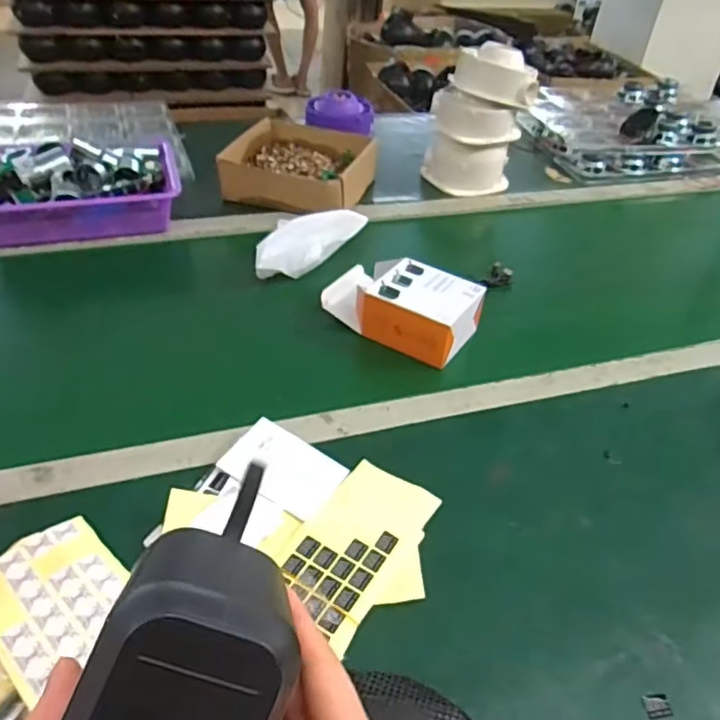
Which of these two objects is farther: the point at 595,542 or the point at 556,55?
the point at 556,55

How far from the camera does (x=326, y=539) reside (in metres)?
0.496

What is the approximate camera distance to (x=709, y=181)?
3.767ft

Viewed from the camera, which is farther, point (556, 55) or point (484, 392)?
point (556, 55)

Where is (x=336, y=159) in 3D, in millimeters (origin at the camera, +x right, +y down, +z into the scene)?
(-41, -357, 1086)

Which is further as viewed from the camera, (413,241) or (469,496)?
(413,241)

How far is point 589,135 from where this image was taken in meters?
1.226

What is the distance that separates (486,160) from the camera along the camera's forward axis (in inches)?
40.49

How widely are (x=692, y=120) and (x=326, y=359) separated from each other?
0.966 m

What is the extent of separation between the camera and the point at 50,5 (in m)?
2.106

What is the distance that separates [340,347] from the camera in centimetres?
77.5

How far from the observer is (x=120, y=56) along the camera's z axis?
88.50 inches

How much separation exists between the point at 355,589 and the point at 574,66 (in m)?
2.603

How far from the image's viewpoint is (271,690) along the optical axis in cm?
15.5

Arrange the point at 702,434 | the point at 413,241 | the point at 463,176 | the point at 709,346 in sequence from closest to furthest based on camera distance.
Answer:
the point at 702,434 → the point at 709,346 → the point at 463,176 → the point at 413,241

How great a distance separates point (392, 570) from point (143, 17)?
2.352 m

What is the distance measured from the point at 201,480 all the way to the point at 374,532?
16.2 cm

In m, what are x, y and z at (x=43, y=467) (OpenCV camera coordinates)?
(-0.288, 0.099, 0.549)

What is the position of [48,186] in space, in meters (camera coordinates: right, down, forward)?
(-0.424, -0.235, 0.840)

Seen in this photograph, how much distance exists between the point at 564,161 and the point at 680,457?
0.778 metres

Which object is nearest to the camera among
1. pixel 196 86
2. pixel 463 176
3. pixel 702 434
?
pixel 702 434

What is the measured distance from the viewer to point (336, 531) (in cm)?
50.3

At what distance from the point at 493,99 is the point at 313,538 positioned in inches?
30.98
